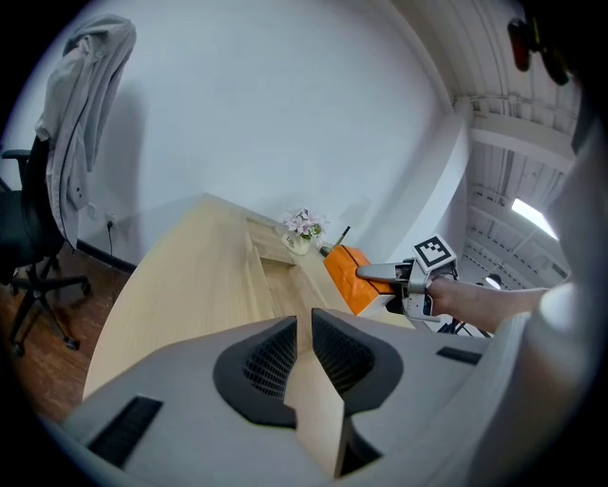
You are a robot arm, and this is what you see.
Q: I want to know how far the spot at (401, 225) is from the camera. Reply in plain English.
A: It's roughly 108.6 cm from the lens.
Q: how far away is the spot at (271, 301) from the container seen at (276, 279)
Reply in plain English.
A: About 16.0 cm apart.
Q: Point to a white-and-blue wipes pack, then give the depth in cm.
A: I don't see the white-and-blue wipes pack anywhere in the frame.
